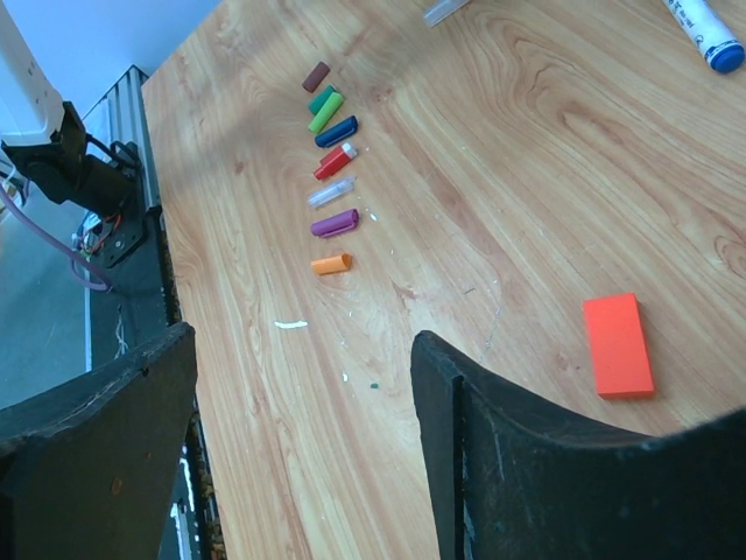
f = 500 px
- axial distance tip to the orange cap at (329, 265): 6.8 inches.
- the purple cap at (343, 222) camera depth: 15.6 inches.
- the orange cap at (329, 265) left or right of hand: Right.
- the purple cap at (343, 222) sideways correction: 0.8 inches to the right.
